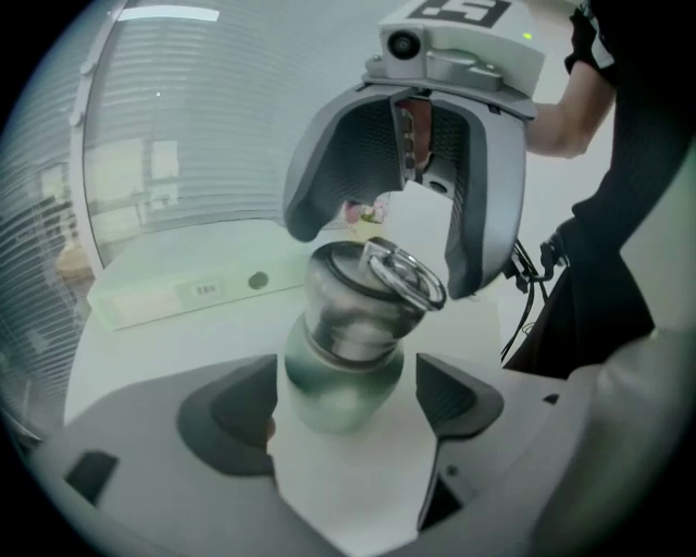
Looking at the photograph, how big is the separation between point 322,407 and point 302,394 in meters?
0.013

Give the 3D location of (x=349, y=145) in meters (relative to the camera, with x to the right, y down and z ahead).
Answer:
(0.000, -0.088, 0.092)

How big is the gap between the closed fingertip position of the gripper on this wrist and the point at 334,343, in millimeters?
71

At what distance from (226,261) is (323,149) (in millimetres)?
190

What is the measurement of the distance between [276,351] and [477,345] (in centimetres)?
30.6

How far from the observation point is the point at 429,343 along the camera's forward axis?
216 millimetres

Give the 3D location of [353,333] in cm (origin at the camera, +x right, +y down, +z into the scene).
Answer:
(0.1, 1.5, 4.3)

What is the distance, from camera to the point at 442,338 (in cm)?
22.8

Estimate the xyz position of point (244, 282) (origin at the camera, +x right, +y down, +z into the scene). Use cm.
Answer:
(-14.3, 0.7, 19.9)

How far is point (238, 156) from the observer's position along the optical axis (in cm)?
29.8

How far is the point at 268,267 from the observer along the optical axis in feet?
0.705

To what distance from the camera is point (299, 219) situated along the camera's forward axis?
93 mm

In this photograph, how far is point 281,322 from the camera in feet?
0.635

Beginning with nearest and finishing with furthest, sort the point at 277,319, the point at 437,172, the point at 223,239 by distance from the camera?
the point at 437,172, the point at 277,319, the point at 223,239

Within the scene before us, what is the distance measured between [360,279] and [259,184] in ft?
1.579

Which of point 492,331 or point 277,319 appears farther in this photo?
point 492,331

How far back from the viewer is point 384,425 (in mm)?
116

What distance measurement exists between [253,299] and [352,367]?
21.0 cm

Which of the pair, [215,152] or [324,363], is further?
[215,152]

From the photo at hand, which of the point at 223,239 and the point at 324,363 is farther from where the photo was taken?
the point at 223,239

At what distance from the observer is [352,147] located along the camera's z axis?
0.095m

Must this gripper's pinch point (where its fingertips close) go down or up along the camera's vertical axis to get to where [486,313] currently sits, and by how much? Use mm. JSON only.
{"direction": "down", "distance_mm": 33}

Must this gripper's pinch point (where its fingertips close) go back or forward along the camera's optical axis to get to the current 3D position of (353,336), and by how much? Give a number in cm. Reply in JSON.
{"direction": "back", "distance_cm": 6.6}

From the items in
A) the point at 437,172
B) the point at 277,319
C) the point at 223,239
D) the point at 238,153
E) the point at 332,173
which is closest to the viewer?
the point at 332,173

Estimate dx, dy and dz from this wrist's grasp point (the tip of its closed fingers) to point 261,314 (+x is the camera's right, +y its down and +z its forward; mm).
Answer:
(-122, -4, 85)

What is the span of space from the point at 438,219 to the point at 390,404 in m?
0.606

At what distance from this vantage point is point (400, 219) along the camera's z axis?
2.139ft
